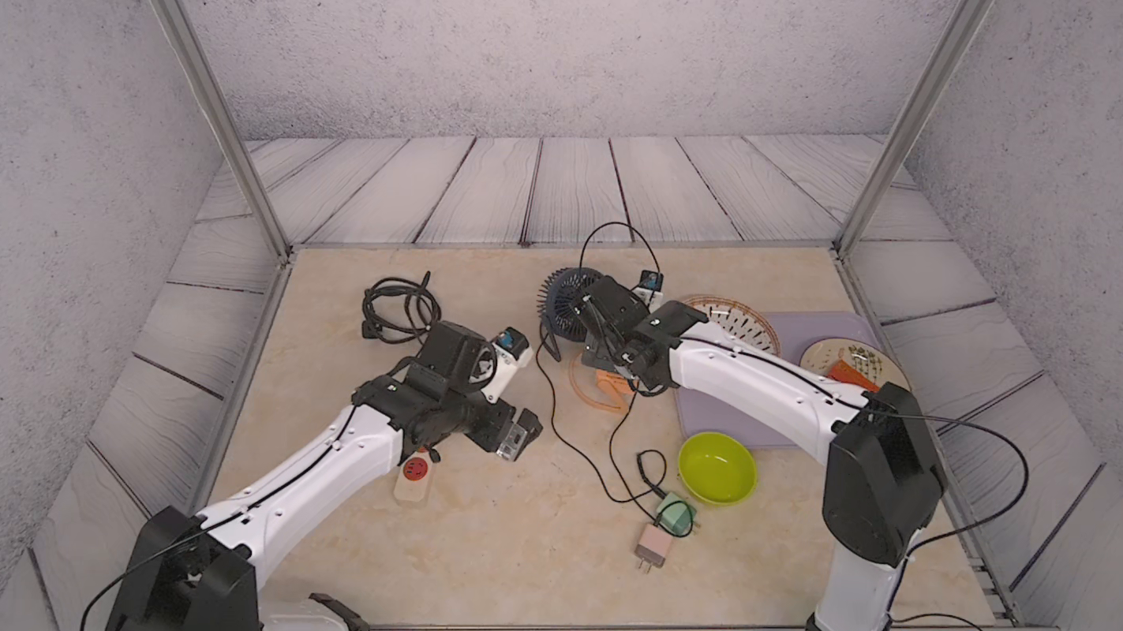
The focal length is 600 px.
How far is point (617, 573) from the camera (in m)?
0.825
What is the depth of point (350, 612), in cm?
68.6
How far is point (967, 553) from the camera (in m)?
0.857
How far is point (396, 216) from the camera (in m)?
1.226
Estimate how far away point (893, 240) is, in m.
1.117
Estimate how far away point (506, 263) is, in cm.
121.8
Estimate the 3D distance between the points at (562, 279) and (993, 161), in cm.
66.3
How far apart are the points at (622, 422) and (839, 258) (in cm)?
64.0
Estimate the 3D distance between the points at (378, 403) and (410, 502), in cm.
35.3
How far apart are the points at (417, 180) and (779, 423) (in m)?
0.824
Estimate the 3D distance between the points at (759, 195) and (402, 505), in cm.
87.0
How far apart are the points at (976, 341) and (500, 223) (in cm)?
83.7
